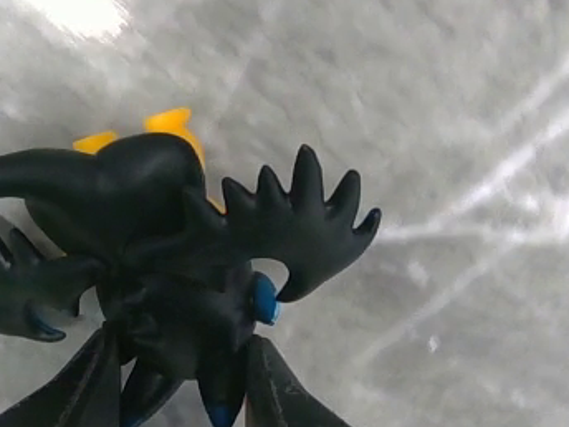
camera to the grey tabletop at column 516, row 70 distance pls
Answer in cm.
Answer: 18.7 cm
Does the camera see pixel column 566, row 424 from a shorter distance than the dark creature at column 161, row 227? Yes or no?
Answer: no
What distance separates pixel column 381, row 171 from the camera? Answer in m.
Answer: 0.178 m
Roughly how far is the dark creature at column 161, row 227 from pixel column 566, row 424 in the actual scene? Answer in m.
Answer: 0.167 m
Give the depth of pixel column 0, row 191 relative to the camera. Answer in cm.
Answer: 11.4 cm
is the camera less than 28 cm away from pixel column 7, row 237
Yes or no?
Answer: yes
